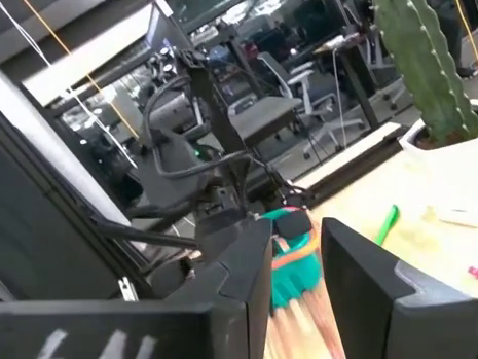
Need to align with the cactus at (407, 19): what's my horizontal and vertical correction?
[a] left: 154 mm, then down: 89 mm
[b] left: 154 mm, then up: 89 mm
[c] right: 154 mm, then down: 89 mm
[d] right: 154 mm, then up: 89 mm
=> [d]
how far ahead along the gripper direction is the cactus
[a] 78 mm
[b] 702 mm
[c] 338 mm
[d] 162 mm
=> [c]
